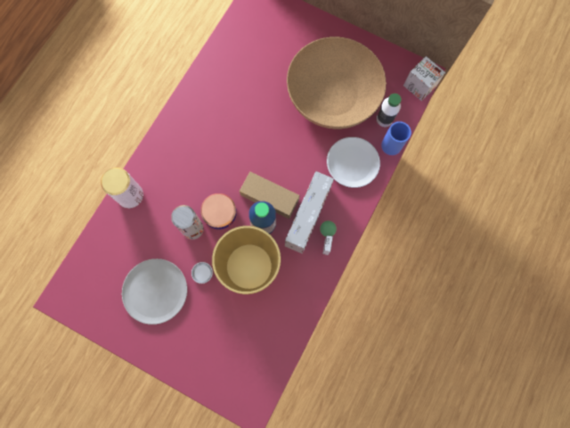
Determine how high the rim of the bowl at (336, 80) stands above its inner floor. about 0.065 m
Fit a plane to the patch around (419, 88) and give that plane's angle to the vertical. about 0 deg
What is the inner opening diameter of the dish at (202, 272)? about 0.048 m
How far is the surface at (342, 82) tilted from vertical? about 90 deg
